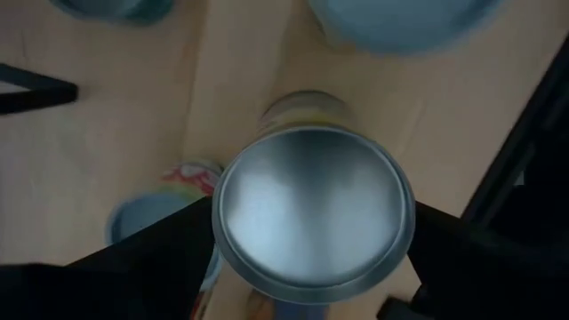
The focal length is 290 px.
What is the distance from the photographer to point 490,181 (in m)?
0.193

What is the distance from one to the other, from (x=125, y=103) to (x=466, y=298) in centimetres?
20.1

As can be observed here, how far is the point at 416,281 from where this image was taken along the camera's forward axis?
22.4cm

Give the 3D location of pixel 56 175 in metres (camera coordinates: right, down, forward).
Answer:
(-0.165, 0.009, 0.205)

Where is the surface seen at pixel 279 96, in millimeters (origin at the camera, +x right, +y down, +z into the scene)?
(-4, -41, 179)

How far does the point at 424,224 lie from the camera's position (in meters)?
0.089

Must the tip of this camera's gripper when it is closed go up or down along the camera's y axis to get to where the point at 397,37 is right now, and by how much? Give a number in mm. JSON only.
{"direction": "up", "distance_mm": 61}

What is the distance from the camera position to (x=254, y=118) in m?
0.185

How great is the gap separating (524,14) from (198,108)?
19.5 centimetres

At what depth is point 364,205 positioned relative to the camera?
0.101 metres

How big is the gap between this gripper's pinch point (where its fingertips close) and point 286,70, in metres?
0.100

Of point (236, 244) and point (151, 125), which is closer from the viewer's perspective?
point (236, 244)

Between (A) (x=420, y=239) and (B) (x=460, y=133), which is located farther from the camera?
(B) (x=460, y=133)

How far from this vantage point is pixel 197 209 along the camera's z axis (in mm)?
91

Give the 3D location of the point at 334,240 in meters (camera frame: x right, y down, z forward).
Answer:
(0.018, 0.028, 0.106)

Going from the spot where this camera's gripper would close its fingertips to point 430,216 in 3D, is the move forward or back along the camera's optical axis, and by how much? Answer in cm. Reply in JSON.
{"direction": "back", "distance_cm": 2.1}

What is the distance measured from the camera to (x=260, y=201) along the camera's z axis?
0.102 metres

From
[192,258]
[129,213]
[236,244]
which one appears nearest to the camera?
[192,258]

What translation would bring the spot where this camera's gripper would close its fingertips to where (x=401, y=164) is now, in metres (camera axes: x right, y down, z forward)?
(0.067, -0.018, 0.082)

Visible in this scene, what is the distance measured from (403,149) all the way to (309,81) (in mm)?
76

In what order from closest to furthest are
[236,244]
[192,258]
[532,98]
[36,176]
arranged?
[192,258]
[236,244]
[532,98]
[36,176]

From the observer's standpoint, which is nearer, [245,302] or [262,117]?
[262,117]

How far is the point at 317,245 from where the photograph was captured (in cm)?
10.7

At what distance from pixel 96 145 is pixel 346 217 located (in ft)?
0.591

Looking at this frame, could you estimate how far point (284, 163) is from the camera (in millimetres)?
100

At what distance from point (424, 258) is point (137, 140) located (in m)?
0.183

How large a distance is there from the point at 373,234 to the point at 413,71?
11.4 cm
